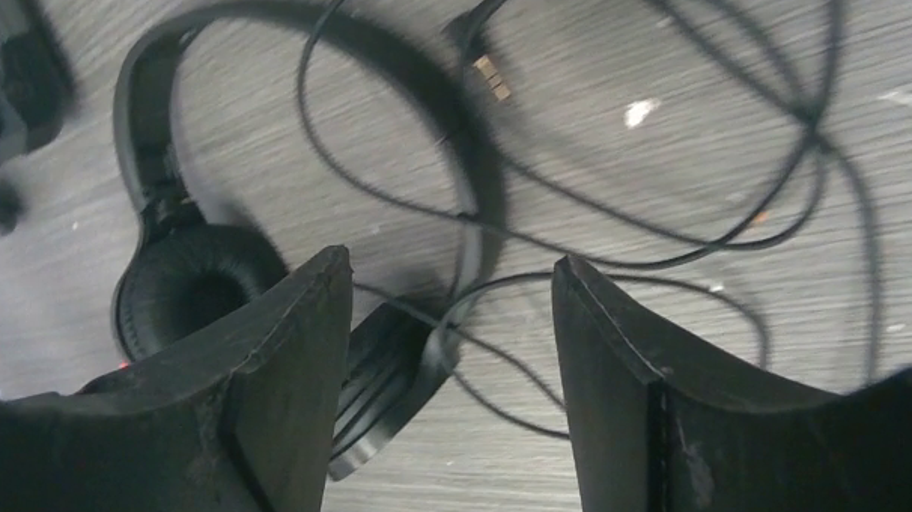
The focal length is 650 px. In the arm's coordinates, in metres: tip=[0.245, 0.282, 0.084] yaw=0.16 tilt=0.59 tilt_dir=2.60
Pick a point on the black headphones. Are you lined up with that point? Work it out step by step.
Black headphones: pixel (206, 265)
Going straight down, the gripper lands at: (558, 146)
Offset right in the picture ≈ -0.134 m
Offset up in the picture ≈ -0.069 m
Picture right, in the arm's axes = (cos(yaw), sin(yaw)) = (cos(0.16), sin(0.16)) = (0.987, 0.159)
Picture up, in the arm's axes = (-sin(yaw), cos(yaw)) = (-0.159, 0.987)
Move = offset right * picture right + offset up * picture up = -0.134 * (0.987, 0.159) + (-0.069) * (-0.159, 0.987) = (-0.121, -0.089) m
Target = tip + move = (0.245, 0.282) + (-0.121, -0.089) = (0.124, 0.193) m
Length of the move = sqrt((-0.121)^2 + (-0.089)^2) = 0.150 m
Lined up (within 0.02 m)? 0.150 >= 0.02, so no
